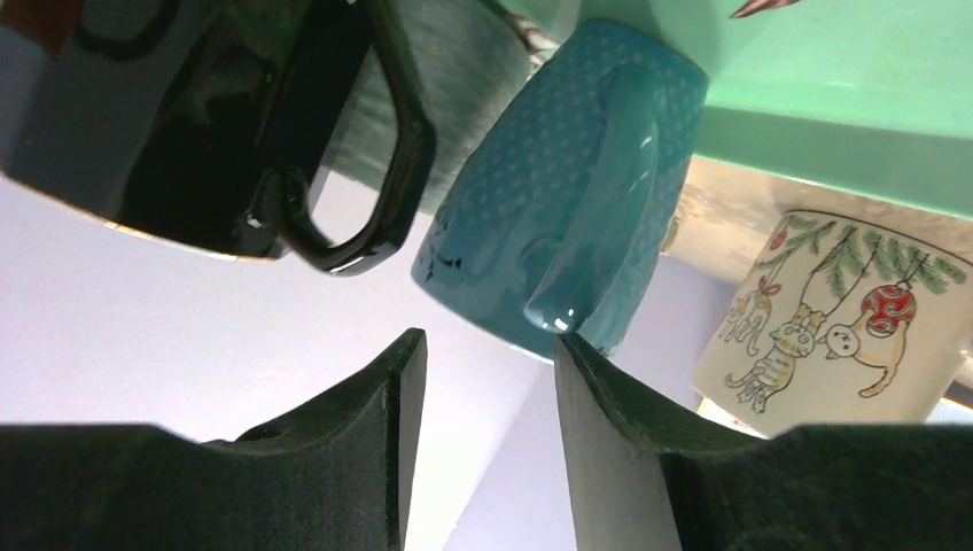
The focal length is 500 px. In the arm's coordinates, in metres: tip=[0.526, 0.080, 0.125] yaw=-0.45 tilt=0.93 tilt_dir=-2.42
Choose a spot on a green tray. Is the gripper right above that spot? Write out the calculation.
Green tray: at (839, 100)
Going straight down, the gripper lands at: (516, 286)
Error right in the picture ≈ 0.053 m
Error up in the picture ≈ 0.005 m
Picture right, in the arm's axes = (cos(yaw), sin(yaw)) = (cos(-0.45), sin(-0.45)) = (0.900, -0.435)
Picture up, in the arm's axes = (-sin(yaw), cos(yaw)) = (0.435, 0.900)
Move = error right · picture right + error up · picture up = 0.053 · (0.900, -0.435) + 0.005 · (0.435, 0.900) = (0.050, -0.019) m
New position = tip + move = (0.526, 0.080) + (0.050, -0.019) = (0.576, 0.061) m
Distance to move = √(0.050² + (-0.019)²) = 0.053 m
Lined up (within 0.02 m)? 0.053 ≥ 0.02, so no
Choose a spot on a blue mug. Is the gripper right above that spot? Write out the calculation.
Blue mug: at (538, 253)
Going straight down, the gripper lands at: (516, 286)
Error right in the picture ≈ 0.000 m
Error up in the picture ≈ -0.001 m
Picture right, in the arm's axes = (cos(yaw), sin(yaw)) = (cos(-0.45), sin(-0.45)) = (0.900, -0.435)
Picture up, in the arm's axes = (-sin(yaw), cos(yaw)) = (0.435, 0.900)
Move = error right · picture right + error up · picture up = 0.000 · (0.900, -0.435) + (-0.001) · (0.435, 0.900) = (0.000, -0.001) m
New position = tip + move = (0.526, 0.080) + (0.000, -0.001) = (0.526, 0.079) m
Distance to move = √(0.000² + (-0.001)²) = 0.001 m
Lined up (within 0.02 m)? 0.001 < 0.02, so yes
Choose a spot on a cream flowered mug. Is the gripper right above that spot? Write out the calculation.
Cream flowered mug: at (839, 341)
Going straight down, the gripper lands at: (516, 286)
Error right in the picture ≈ 0.148 m
Error up in the picture ≈ -0.070 m
Picture right, in the arm's axes = (cos(yaw), sin(yaw)) = (cos(-0.45), sin(-0.45)) = (0.900, -0.435)
Picture up, in the arm's axes = (-sin(yaw), cos(yaw)) = (0.435, 0.900)
Move = error right · picture right + error up · picture up = 0.148 · (0.900, -0.435) + (-0.070) · (0.435, 0.900) = (0.103, -0.127) m
New position = tip + move = (0.526, 0.080) + (0.103, -0.127) = (0.629, -0.047) m
Distance to move = √(0.103² + (-0.127)²) = 0.164 m
Lined up (within 0.02 m)? 0.164 ≥ 0.02, so no
